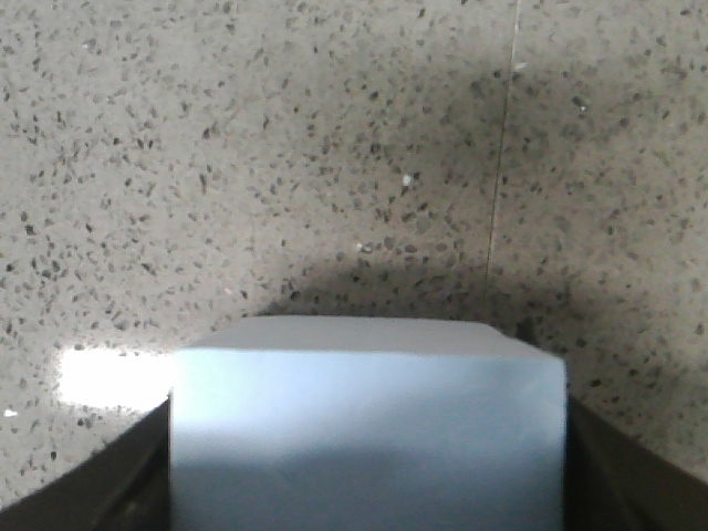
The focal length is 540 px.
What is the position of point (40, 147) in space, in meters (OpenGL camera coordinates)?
(-0.080, 0.027, -0.142)

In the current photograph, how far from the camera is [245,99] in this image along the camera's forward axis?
0.466 feet

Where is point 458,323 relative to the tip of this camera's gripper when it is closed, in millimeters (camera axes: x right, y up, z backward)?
(24, 14, -19)

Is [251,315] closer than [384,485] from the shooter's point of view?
No

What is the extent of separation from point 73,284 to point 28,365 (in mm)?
23

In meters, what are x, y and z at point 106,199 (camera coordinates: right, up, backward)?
(-0.063, 0.014, -0.141)

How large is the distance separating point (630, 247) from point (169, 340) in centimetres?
12.0

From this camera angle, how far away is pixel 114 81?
0.14 meters

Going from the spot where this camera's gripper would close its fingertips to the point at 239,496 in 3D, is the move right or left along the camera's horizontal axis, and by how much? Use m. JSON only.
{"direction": "left", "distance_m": 0.019}

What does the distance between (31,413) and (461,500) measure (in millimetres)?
114

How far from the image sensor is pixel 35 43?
0.468 ft

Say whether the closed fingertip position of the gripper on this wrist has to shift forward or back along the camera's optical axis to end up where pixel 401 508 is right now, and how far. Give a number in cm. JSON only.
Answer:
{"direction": "back", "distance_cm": 3.8}

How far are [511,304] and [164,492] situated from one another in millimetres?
94

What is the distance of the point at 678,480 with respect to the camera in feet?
0.23

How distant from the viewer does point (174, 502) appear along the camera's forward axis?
8.2 centimetres

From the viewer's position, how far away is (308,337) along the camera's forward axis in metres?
0.10

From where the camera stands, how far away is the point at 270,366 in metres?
0.08

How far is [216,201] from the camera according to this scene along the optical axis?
5.56 inches

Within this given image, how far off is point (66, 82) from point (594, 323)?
14.9 cm

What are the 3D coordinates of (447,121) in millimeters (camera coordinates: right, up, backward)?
(25, 34, -142)

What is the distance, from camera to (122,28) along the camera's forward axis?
0.14 metres

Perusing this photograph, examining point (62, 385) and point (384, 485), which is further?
point (62, 385)

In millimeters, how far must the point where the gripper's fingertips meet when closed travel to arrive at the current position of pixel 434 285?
38

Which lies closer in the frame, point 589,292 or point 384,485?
point 384,485

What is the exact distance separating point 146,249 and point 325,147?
0.174ft
